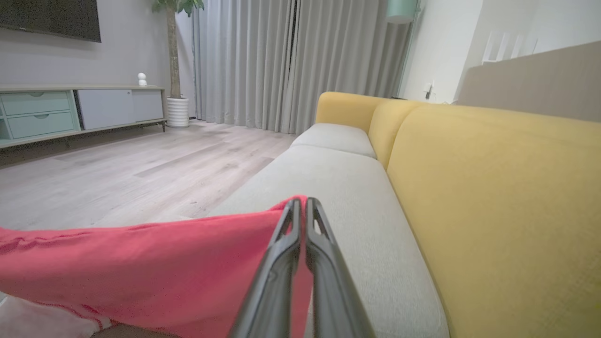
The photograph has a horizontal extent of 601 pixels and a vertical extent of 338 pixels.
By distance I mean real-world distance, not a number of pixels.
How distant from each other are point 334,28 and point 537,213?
3.289 metres

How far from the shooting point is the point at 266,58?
3174mm

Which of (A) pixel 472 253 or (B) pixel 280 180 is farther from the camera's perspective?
(B) pixel 280 180

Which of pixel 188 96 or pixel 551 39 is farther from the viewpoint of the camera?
pixel 188 96

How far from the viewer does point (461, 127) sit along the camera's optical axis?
0.591m

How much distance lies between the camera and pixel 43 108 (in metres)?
1.508

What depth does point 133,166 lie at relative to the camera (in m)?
1.652

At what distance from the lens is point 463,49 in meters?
1.252

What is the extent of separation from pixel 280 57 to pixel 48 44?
7.649ft

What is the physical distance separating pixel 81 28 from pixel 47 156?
1.136m

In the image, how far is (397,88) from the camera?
2.968m

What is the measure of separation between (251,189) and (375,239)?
38.1cm

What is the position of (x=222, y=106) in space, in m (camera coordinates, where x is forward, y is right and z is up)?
(3.539, -1.195, 1.245)

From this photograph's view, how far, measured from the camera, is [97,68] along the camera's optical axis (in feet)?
6.931

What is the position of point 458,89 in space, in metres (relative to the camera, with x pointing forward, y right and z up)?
(1.267, 0.882, 0.548)

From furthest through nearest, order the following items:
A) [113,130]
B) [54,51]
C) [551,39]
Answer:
1. [113,130]
2. [54,51]
3. [551,39]

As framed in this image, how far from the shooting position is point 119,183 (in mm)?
1397

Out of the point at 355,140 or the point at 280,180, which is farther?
the point at 355,140

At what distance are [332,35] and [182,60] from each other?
204.0 cm

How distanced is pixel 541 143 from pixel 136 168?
2027mm

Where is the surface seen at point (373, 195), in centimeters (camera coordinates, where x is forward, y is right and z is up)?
(75.5, 23.6, -2.7)

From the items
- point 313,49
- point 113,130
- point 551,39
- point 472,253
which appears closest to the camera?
point 472,253

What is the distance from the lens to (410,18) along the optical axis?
2.258 metres
